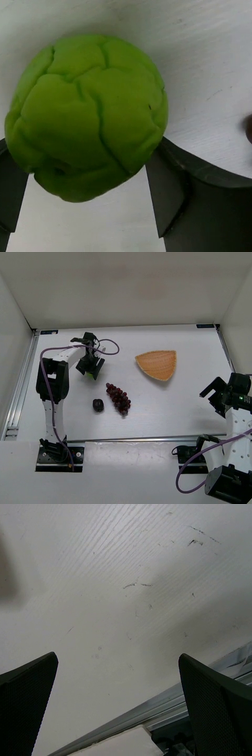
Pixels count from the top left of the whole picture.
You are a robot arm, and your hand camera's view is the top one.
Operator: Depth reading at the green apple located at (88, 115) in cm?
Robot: The green apple located at (88, 115) sits about 8 cm away.
